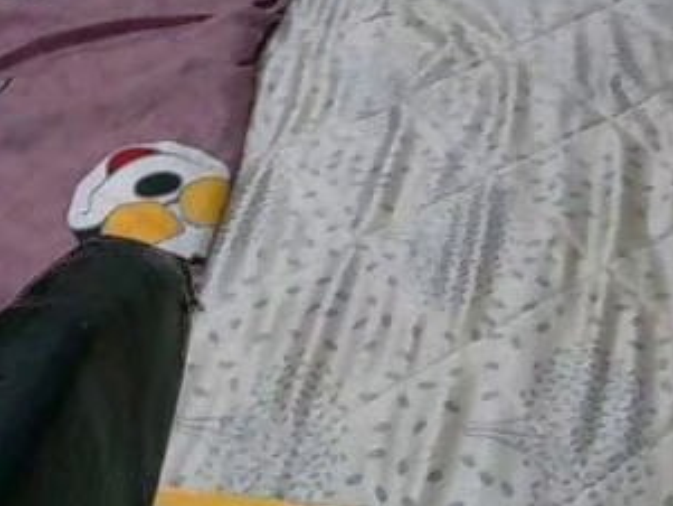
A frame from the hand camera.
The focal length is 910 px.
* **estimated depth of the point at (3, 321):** 7.7 centimeters
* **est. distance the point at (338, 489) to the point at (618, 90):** 33.0 centimeters
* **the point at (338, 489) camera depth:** 41.7 centimeters
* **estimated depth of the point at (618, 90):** 58.7 centimeters
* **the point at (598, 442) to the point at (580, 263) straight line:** 11.0 centimeters
